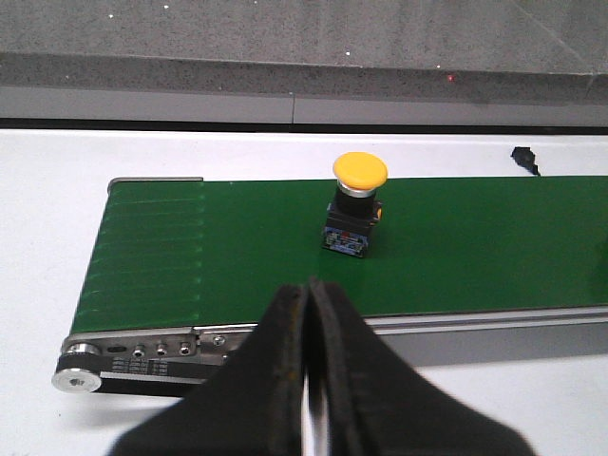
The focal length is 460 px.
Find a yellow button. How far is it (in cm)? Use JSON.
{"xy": [359, 170], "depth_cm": 31.4}
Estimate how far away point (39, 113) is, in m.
0.556
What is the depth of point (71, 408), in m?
0.324
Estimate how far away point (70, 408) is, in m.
0.324
